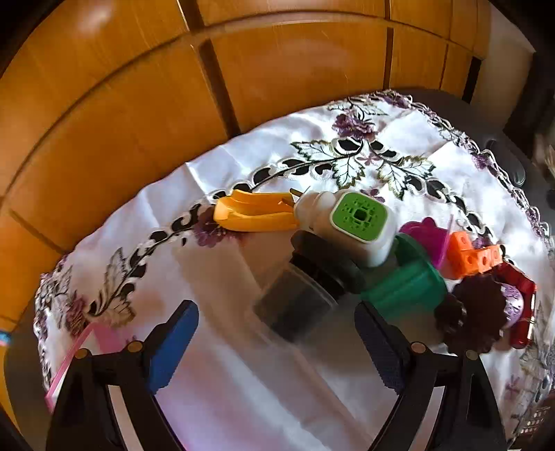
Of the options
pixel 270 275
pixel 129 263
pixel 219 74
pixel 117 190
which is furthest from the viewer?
pixel 117 190

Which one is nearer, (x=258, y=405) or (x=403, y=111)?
(x=258, y=405)

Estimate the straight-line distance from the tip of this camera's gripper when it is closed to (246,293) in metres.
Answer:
0.036

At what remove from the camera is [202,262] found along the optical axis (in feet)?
0.579

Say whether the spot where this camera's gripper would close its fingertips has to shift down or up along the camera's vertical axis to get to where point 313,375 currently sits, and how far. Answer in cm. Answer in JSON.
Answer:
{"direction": "down", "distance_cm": 5.7}

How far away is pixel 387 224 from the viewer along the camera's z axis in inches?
5.16

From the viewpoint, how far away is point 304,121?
255 mm

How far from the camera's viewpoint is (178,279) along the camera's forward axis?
0.171 metres

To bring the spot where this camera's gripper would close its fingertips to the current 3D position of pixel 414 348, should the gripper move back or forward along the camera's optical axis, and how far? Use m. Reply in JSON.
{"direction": "back", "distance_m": 0.065}

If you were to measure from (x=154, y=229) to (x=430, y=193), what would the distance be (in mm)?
302

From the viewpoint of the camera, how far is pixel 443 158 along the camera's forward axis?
0.202m

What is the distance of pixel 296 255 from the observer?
0.126 m

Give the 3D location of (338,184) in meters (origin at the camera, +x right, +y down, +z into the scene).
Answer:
(0.062, -0.058, 0.200)

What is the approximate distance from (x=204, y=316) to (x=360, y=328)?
115 millimetres

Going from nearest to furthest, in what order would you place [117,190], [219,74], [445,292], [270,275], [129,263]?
[445,292]
[270,275]
[129,263]
[219,74]
[117,190]

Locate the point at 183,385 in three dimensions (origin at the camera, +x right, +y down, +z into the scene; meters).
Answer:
(-0.072, 0.111, 0.127)

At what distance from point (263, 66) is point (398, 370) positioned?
0.355 metres

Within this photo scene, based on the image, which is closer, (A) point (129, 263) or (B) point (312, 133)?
(A) point (129, 263)

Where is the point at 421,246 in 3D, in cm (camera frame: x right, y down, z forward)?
(10.5, 0.3, 12.8)

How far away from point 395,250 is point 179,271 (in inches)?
7.06

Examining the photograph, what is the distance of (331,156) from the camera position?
219 millimetres

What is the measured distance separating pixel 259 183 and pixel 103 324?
0.226 meters

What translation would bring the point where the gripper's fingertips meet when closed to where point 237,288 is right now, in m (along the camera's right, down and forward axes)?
(-0.029, 0.001, 0.031)

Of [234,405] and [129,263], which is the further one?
[129,263]

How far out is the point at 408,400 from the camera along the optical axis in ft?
0.137

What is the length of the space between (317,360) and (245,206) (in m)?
0.132

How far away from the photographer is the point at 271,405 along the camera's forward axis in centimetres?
11.7
